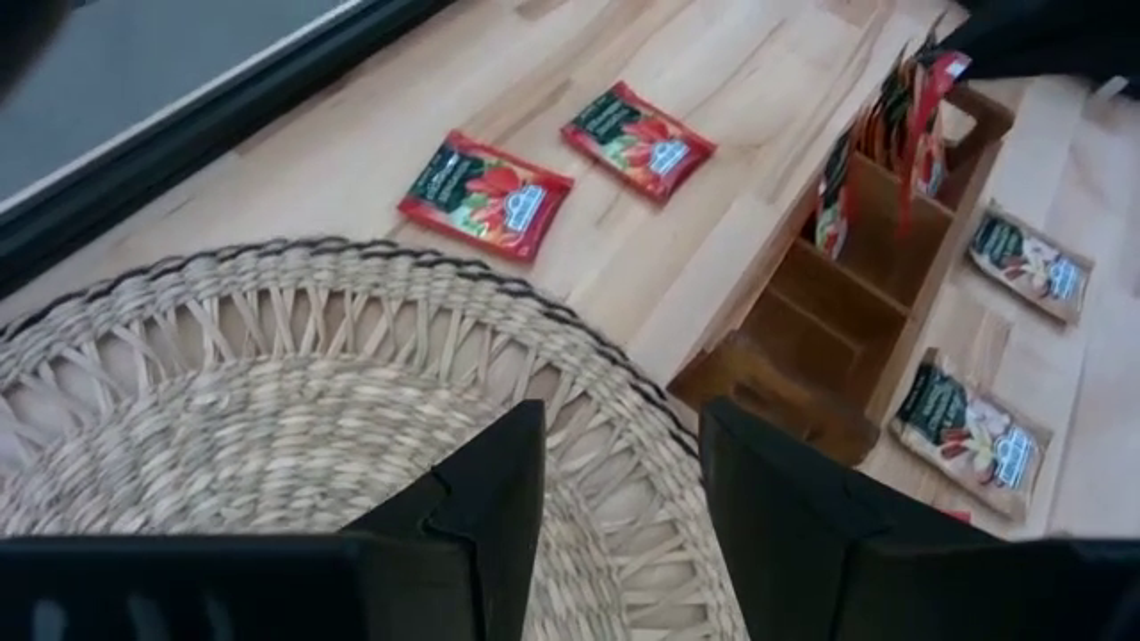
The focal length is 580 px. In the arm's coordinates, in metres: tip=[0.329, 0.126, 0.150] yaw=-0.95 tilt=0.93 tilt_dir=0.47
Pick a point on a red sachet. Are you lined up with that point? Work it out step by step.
Red sachet: pixel (485, 196)
Going straight down, the gripper lands at: (531, 563)
Error right in the picture: about -0.033 m
Error up in the picture: about 0.179 m
Picture right, in the arm's axes = (cos(yaw), sin(yaw)) = (cos(-0.95), sin(-0.95)) = (0.582, -0.813)
Picture up, in the arm's axes = (-sin(yaw), cos(yaw)) = (0.813, 0.582)
Move = error right * picture right + error up * picture up = -0.033 * (0.582, -0.813) + 0.179 * (0.813, 0.582) = (0.126, 0.131) m
Target = tip + move = (0.329, 0.126) + (0.126, 0.131) = (0.455, 0.257) m
Length of the move = sqrt(0.126^2 + 0.131^2) = 0.182 m
Lined up (within 0.02 m)? 0.182 >= 0.02, so no
